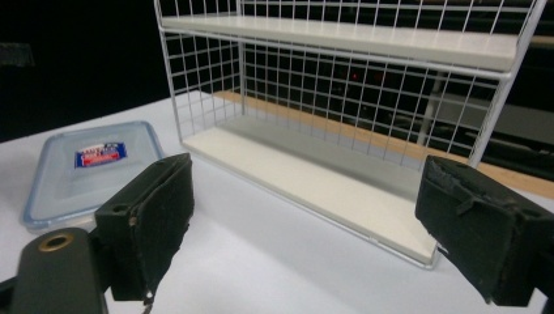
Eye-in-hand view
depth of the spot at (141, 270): 3 inches.
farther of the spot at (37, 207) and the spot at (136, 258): The spot at (37, 207).
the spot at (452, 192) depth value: 3 inches.
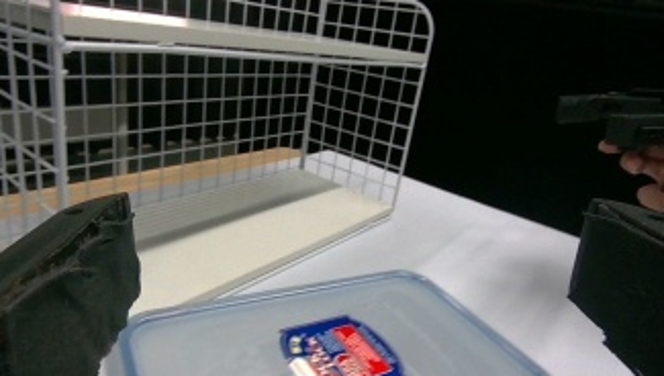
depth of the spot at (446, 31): 48 inches.
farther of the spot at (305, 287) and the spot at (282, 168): The spot at (282, 168).
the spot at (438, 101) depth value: 50 inches.
